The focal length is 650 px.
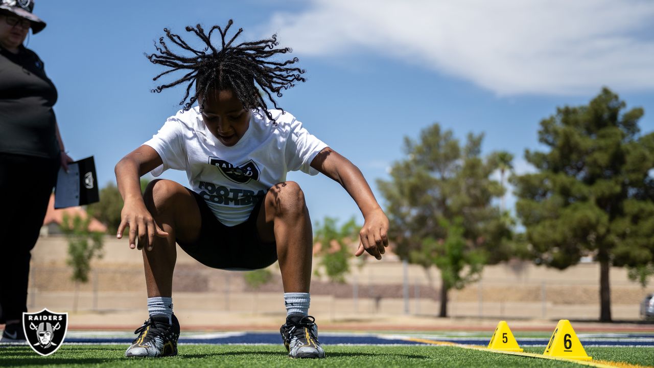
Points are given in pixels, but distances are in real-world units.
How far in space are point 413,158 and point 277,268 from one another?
32.5ft

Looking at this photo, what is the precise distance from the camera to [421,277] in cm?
3834

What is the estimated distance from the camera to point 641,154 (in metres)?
21.2

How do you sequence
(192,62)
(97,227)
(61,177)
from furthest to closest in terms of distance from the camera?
(97,227) > (61,177) > (192,62)

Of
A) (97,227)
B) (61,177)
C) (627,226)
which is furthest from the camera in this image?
(97,227)

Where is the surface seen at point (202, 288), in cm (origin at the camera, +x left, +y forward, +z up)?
(752, 3925, -626)

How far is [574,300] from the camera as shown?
3634 cm

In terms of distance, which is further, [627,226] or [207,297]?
[207,297]

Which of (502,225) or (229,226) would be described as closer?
(229,226)

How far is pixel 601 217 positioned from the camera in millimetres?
21156

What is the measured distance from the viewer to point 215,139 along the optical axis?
3393 mm

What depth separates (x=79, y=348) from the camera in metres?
4.05

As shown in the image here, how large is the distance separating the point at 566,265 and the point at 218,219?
21.1 m

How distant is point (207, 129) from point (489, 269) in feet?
116

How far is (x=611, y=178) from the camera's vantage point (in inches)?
862

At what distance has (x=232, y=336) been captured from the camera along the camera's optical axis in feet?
24.8

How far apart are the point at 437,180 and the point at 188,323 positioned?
60.0 ft

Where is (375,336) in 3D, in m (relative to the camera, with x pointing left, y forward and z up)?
(-0.56, 7.45, -1.74)

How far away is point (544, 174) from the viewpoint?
900 inches

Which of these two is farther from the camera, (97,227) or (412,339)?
(97,227)

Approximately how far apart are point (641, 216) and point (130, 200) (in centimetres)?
2139

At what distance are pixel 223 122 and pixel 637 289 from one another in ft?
125

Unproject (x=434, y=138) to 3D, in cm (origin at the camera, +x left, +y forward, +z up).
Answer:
(-603, 3675, 258)
